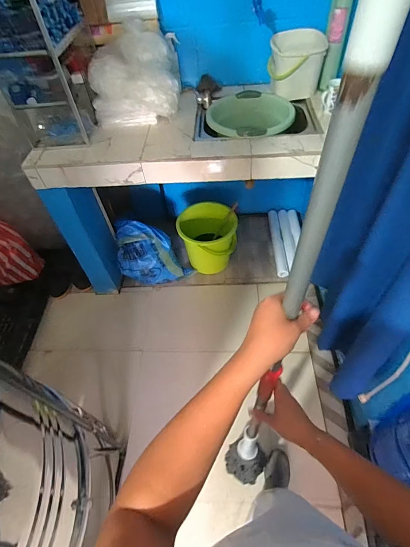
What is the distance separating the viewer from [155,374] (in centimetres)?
150.0

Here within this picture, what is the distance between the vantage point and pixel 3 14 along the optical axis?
36.02 inches

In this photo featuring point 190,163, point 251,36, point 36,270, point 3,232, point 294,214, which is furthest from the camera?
point 294,214

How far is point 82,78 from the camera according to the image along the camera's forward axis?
1.196 m

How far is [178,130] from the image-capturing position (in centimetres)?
123.8

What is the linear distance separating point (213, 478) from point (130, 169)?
4.048 ft

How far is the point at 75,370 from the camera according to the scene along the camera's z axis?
4.883 feet

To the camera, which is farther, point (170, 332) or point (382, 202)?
point (170, 332)

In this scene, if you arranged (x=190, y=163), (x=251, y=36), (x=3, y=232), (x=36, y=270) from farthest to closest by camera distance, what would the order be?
(x=36, y=270)
(x=3, y=232)
(x=251, y=36)
(x=190, y=163)

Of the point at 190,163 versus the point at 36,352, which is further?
the point at 36,352

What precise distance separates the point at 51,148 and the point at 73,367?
986 millimetres

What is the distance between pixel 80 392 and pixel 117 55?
138.3 cm

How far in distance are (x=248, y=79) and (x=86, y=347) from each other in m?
1.501

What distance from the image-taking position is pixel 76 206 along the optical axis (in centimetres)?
133.2

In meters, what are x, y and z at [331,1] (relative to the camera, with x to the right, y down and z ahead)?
(0.468, -1.008, 1.153)

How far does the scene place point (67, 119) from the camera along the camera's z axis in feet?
3.885

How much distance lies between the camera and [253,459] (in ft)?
3.132

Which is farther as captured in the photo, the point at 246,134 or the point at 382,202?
the point at 246,134

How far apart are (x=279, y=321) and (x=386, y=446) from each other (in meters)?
0.842

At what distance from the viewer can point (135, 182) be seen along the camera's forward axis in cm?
119.5

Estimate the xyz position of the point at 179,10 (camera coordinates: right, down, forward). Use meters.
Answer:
(-0.105, -1.068, 1.261)

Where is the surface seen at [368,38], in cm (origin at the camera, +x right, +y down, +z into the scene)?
(9.9, -14.2, 18.8)

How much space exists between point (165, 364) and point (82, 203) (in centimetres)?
84.5
